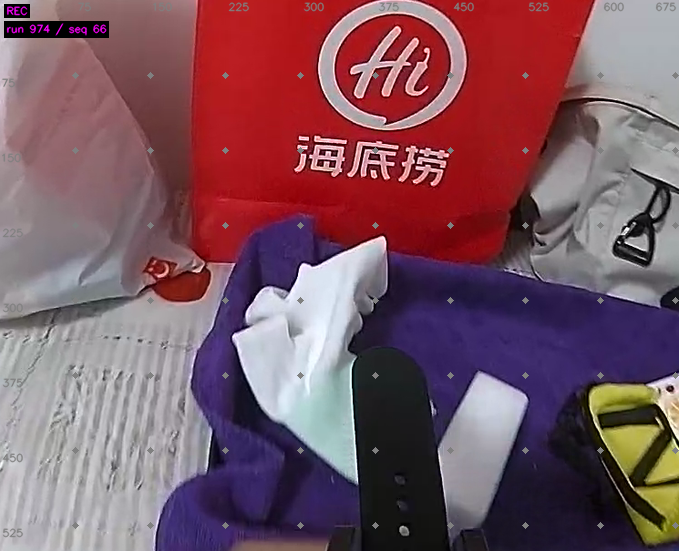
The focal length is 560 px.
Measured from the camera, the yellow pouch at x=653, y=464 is 281 mm away.
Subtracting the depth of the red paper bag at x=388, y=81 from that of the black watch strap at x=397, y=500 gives -202 mm.
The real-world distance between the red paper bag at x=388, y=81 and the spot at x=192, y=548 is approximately 267 mm.
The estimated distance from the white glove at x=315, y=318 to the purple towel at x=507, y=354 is 145 mm.
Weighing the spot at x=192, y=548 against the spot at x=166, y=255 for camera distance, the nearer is the spot at x=192, y=548.
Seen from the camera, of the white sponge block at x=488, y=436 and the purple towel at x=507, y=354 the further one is the purple towel.
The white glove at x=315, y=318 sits 293 mm from the camera.
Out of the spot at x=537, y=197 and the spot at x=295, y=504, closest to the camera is the spot at x=295, y=504.
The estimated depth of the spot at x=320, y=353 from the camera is 281 mm.
